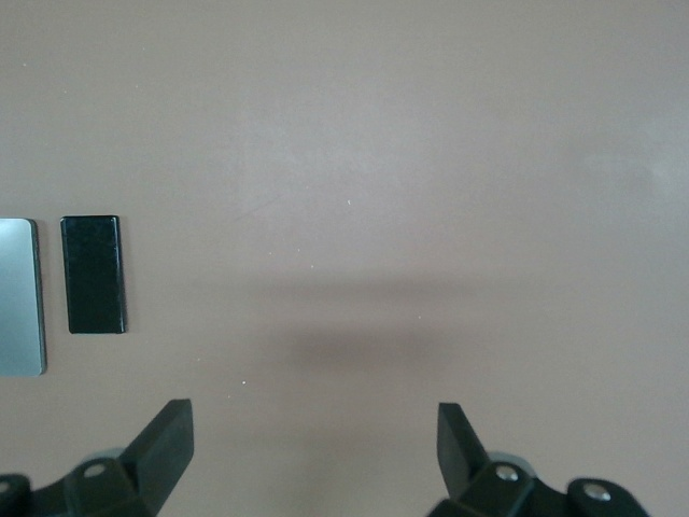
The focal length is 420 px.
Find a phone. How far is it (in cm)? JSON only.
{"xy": [93, 274], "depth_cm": 54.9}
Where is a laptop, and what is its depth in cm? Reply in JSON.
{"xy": [19, 297], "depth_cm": 54.5}
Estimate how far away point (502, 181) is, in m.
0.550
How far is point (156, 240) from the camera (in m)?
0.549
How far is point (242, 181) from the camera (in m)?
0.544
